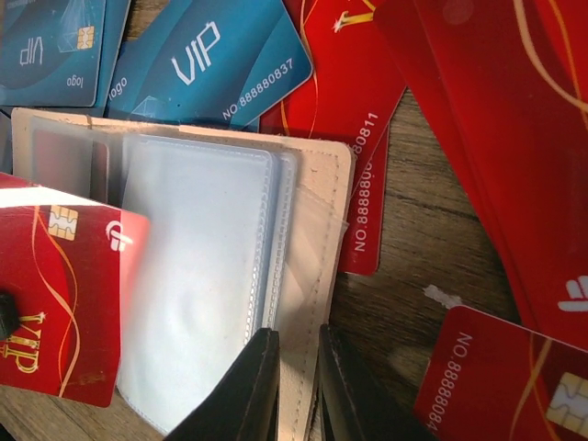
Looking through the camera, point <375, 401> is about 2.3 in away.
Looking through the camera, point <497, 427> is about 3.0 in away.
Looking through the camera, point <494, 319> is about 2.9 in away.
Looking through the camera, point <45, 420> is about 6.9 in away.
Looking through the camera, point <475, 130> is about 3.0 in away.
